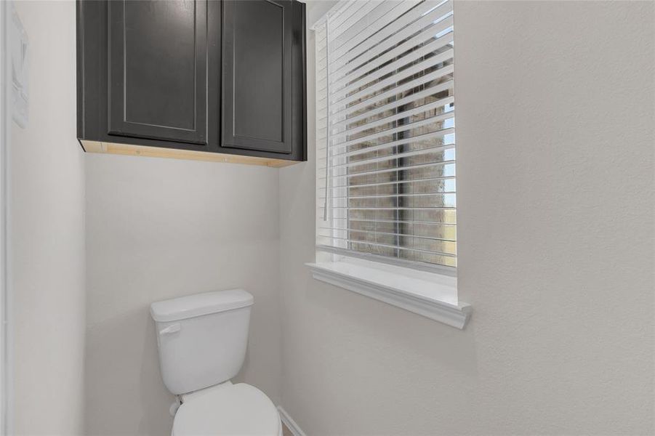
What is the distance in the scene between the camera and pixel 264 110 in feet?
4.71

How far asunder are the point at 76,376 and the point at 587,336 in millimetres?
1453

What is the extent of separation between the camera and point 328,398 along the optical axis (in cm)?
145

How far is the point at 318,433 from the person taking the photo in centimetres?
152

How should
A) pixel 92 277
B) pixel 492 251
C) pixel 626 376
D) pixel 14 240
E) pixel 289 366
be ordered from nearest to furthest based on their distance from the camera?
pixel 14 240
pixel 626 376
pixel 492 251
pixel 92 277
pixel 289 366

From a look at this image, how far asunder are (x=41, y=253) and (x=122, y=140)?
65 centimetres

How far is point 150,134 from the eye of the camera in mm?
1203

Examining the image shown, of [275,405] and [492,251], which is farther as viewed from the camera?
[275,405]

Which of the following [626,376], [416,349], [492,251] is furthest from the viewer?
[416,349]

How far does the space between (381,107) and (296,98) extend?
510mm

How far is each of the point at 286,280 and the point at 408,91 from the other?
1115 millimetres

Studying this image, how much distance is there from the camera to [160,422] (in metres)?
1.57

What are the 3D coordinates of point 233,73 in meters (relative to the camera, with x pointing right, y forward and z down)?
(-0.38, 1.35, -0.59)

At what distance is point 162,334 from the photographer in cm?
139

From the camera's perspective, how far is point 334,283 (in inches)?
53.7

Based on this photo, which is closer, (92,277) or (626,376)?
(626,376)

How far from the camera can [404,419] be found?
108cm

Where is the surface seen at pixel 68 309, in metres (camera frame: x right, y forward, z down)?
(-0.73, 0.93, 0.26)

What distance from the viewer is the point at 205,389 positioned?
4.93ft

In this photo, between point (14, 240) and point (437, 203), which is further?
point (437, 203)

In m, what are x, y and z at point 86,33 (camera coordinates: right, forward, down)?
(-0.79, 1.09, -0.61)

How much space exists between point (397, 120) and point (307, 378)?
126 centimetres

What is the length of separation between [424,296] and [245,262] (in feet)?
3.53
